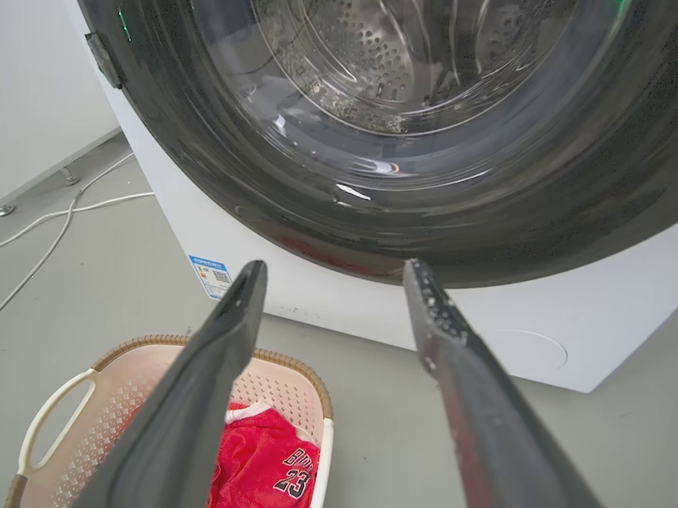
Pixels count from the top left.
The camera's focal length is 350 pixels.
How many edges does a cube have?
A cube has 12 edges.
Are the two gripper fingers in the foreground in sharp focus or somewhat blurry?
Somewhat blurry
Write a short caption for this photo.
Robot gripper ready for laundry
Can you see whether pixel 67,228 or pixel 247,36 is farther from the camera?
Pixel 67,228.
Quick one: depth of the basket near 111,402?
~425 mm.
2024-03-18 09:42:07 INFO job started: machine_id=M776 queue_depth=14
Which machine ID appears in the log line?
The machine ID in the log line is M776.
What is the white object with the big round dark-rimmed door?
It is a front-loading washing machine or dryer.
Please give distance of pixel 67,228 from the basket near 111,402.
~701 mm.
